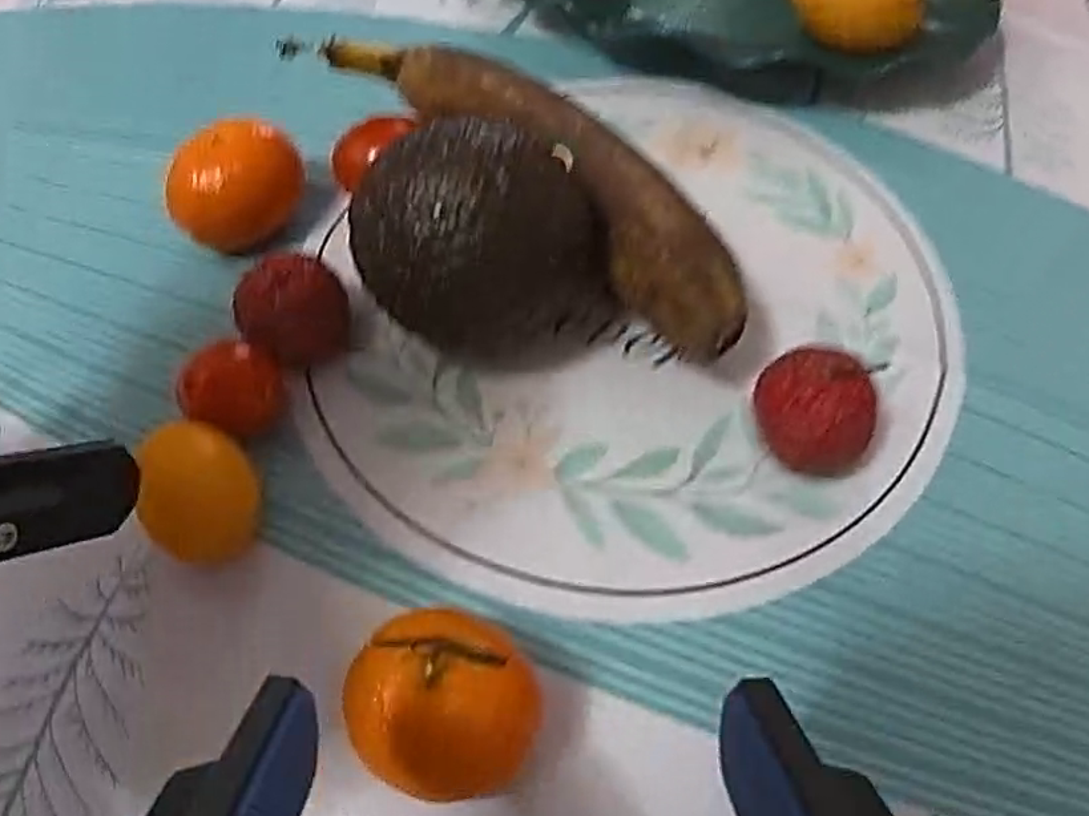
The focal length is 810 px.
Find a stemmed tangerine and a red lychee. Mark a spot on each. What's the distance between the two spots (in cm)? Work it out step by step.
Stemmed tangerine: at (442, 701), depth ≈ 14.6 cm
Red lychee: at (813, 409), depth ≈ 18.2 cm
Gap in the image plane ≈ 10.1 cm
Depth gap = 18.2 − 14.6 = 3.6 cm
Total distance = √(gap in the image plane² + depth gap²) = √(10.1² + 3.6²) = 10.7 cm
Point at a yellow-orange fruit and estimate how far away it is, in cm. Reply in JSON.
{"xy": [197, 492], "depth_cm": 18.0}
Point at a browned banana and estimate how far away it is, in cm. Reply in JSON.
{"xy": [622, 189], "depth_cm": 20.5}
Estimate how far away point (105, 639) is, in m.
0.191
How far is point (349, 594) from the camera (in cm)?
19.3
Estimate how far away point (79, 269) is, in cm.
25.7
